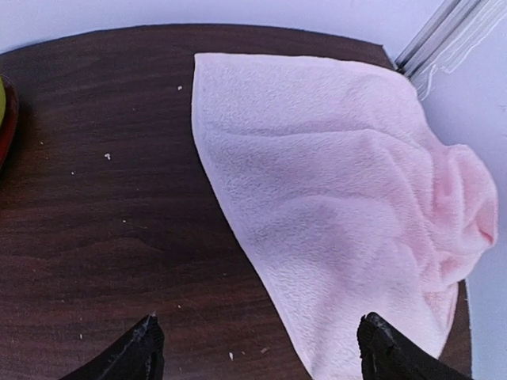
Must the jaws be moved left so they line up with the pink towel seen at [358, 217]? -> No
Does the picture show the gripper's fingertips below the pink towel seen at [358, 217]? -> Yes.
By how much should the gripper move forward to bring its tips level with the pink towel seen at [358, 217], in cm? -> 9.7 cm or so.
